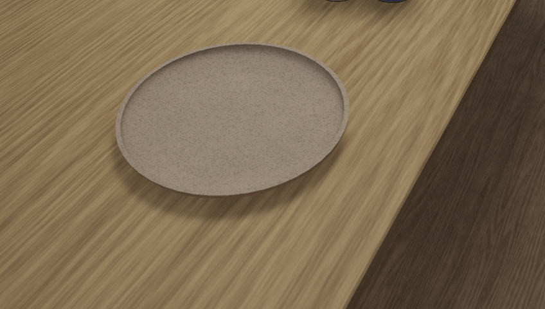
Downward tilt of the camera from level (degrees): 45°
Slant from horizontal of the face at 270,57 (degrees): 28°
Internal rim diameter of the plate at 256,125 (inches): 8.8 in
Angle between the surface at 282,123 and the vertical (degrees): 90°
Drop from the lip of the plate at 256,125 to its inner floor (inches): 0.7 in
